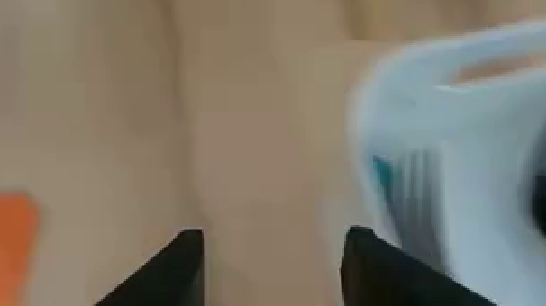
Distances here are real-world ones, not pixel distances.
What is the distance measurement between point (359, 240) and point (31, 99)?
16.7 centimetres

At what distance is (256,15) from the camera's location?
24.7cm

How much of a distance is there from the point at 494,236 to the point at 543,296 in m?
0.027

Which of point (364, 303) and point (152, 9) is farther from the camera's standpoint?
point (152, 9)

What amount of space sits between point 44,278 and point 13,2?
0.377 ft

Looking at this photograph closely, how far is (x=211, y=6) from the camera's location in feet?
0.808

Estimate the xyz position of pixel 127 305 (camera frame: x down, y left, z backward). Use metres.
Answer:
(0.019, 0.018, -0.072)

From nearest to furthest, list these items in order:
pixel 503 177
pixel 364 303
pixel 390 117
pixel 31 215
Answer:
pixel 364 303, pixel 390 117, pixel 31 215, pixel 503 177

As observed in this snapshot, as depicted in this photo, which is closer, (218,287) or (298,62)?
(218,287)

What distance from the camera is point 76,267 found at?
0.680 feet

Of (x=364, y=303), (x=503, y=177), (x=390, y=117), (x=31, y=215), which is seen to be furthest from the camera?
(x=503, y=177)

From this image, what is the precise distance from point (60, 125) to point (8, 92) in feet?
0.083

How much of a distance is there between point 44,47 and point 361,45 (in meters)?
0.131

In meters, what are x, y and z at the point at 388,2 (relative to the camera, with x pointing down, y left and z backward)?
(-0.065, -0.049, -0.258)

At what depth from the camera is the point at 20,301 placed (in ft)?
0.658

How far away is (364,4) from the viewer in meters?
0.256

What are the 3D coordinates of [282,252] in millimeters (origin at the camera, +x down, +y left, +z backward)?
(37, -3, -219)

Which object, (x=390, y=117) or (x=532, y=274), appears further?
(x=532, y=274)

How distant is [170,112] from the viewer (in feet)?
0.754

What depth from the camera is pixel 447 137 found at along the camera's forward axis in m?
0.223

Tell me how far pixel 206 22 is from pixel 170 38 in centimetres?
1.7

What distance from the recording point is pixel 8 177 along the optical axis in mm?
213

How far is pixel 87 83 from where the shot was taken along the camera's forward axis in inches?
9.00
